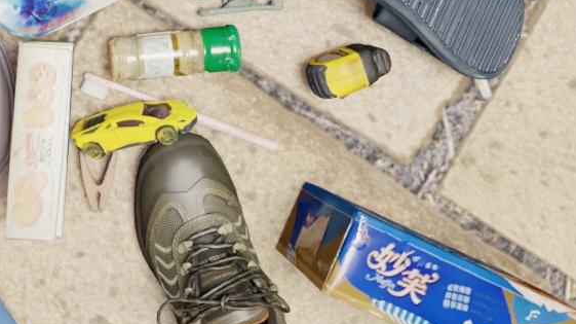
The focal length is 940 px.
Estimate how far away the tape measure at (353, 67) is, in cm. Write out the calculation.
Opposite edges: (309, 85), (387, 52)
Real span ≈ 7.3 cm
Apparent span = √((387 - 309)² + (85 - 52)²) = 85 px
Distance from the camera = focal length × real span / apparent span = 940 × 7.3 / 85 = 80.7 cm
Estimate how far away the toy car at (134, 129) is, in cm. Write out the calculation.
Opposite edges: (71, 138), (197, 113)
Real span ≈ 10.7 cm
Apparent span = √((197 - 71)² + (138 - 113)²) = 128 px
Distance from the camera = focal length × real span / apparent span = 940 × 10.7 / 128 = 78.6 cm
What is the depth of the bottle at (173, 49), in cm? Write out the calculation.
Opposite edges: (109, 59), (241, 47)
Real span ≈ 11.3 cm
Apparent span = √((241 - 109)² + (59 - 47)²) = 133 px
Distance from the camera = focal length × real span / apparent span = 940 × 11.3 / 133 = 79.9 cm
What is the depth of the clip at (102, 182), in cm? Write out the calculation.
Opposite edges: (115, 152), (93, 211)
Real span ≈ 5.4 cm
Apparent span = √((115 - 93)² + (211 - 152)²) = 63 px
Distance from the camera = focal length × real span / apparent span = 940 × 5.4 / 63 = 80.6 cm
